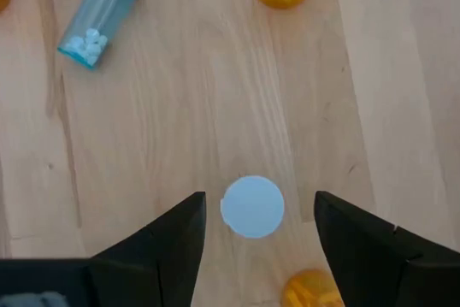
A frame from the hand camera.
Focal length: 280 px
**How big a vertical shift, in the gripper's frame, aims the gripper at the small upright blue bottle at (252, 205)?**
0.6 cm down

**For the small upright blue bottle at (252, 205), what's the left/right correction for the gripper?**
0.2 cm to the left

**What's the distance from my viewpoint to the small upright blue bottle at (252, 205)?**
about 11.7 cm

